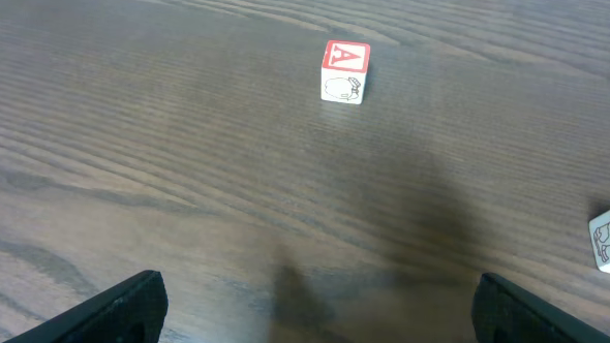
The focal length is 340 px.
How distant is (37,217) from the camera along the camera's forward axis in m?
0.209

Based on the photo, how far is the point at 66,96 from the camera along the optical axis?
260 mm

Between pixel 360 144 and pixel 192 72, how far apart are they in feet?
0.476

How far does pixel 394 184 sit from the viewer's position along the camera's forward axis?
8.28 inches

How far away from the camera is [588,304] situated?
0.555 ft

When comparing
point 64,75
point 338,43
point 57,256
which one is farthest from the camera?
point 64,75

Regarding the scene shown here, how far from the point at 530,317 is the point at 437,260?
0.120 meters

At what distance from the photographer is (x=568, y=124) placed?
0.748ft

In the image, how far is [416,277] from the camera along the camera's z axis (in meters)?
0.181

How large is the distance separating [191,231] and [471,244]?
163mm

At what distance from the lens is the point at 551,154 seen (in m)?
0.216

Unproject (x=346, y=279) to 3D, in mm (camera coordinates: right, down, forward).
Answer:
(23, 59, 182)

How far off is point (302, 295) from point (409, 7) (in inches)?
10.47

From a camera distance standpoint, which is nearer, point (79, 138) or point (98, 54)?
point (79, 138)

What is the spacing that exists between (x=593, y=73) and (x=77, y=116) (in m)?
0.394

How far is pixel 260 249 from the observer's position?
0.193 meters

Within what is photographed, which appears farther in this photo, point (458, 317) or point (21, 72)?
point (21, 72)

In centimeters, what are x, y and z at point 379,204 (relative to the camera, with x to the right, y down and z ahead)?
(4.6, 2.0, 20.4)

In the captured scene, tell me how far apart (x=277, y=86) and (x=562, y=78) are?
0.724ft

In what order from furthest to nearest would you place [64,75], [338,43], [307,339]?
[64,75]
[338,43]
[307,339]

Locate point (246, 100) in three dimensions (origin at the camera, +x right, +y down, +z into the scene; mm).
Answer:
(-43, -52, 250)

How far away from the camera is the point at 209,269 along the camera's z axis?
18.9 cm

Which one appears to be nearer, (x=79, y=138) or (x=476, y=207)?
(x=476, y=207)
